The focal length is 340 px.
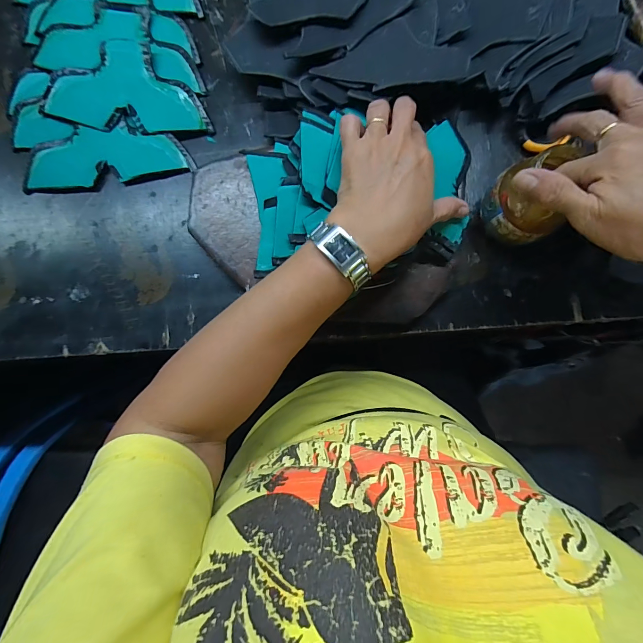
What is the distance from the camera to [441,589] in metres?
0.17

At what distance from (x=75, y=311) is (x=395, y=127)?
1.164ft

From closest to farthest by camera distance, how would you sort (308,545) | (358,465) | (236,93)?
1. (308,545)
2. (358,465)
3. (236,93)

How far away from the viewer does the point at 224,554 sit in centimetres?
17.3

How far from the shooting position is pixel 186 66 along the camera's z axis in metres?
0.36

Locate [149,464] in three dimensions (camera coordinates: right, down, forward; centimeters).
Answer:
(-10.7, 8.9, 20.9)

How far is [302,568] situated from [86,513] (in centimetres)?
12.7

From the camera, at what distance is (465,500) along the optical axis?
202mm

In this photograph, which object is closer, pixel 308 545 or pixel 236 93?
pixel 308 545

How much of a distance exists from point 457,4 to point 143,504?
506 millimetres

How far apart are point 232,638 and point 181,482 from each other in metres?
0.09

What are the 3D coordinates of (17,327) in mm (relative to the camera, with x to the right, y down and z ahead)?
(-313, 6, 346)

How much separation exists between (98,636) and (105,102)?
43.2 centimetres

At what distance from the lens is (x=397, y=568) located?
16.9 cm

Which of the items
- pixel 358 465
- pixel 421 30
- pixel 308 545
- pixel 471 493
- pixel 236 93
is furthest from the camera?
pixel 236 93

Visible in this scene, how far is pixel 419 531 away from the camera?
0.641 feet

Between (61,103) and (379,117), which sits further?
(61,103)

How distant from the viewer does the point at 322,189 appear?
0.29 meters

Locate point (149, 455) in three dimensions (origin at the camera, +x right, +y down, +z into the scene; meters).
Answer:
(-0.109, 0.085, 0.213)

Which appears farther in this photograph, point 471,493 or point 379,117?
point 379,117

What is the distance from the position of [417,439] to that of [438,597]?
118 mm

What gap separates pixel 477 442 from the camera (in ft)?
0.93

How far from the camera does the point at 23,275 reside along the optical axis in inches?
13.89
